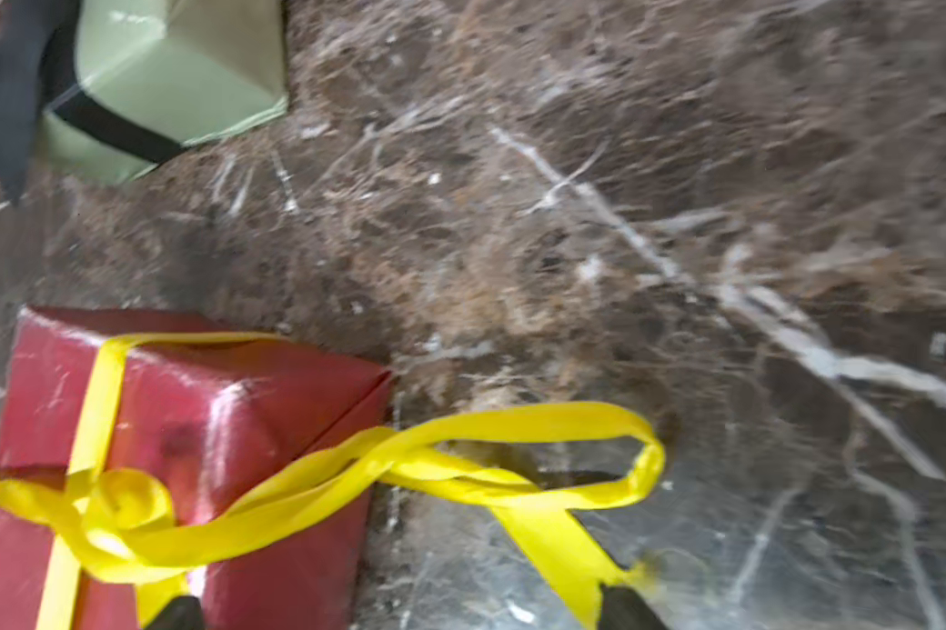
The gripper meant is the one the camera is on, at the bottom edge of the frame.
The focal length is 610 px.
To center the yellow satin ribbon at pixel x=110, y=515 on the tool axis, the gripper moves 80 mm left and 41 mm down.
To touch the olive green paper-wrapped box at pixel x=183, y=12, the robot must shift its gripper 84 mm left, 67 mm up and 184 mm forward.
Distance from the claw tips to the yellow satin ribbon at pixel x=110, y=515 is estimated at 106 mm.
